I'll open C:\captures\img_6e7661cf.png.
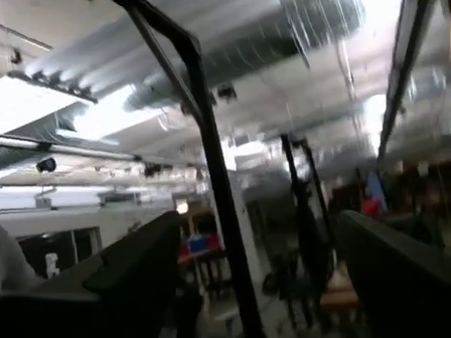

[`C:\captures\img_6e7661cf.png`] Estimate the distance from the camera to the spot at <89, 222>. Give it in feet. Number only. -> 16.6
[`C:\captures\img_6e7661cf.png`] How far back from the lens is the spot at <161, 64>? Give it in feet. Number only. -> 2.4
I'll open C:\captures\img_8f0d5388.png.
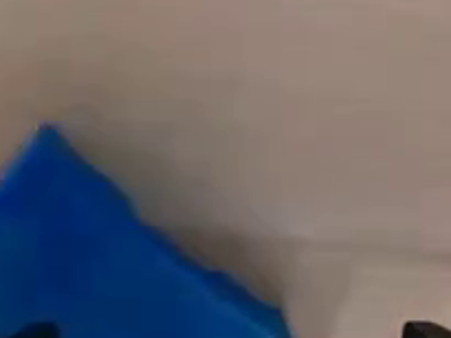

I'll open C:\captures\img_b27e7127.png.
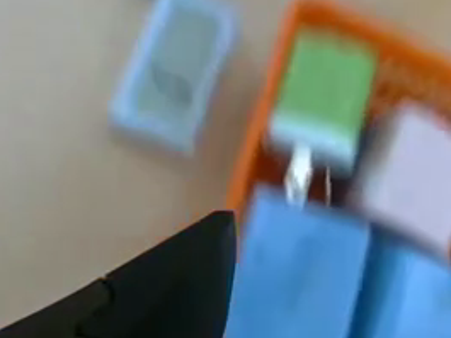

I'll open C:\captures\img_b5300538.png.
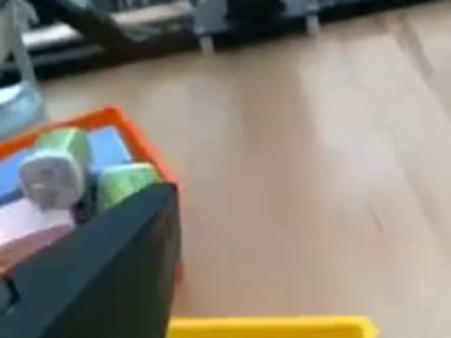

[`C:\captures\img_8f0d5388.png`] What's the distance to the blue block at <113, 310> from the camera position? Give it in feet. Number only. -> 0.4
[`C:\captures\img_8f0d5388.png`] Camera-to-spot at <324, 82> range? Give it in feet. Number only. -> 0.4
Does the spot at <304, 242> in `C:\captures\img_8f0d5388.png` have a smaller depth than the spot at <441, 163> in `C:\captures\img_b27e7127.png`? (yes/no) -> Yes
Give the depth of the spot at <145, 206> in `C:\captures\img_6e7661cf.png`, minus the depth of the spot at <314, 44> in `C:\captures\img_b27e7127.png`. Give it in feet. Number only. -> 16.9
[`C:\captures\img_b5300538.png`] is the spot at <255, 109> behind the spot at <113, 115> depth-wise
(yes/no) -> Yes
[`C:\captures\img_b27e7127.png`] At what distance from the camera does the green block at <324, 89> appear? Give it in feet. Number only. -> 0.6
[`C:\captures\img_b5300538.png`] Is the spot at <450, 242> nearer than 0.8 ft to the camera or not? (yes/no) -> No
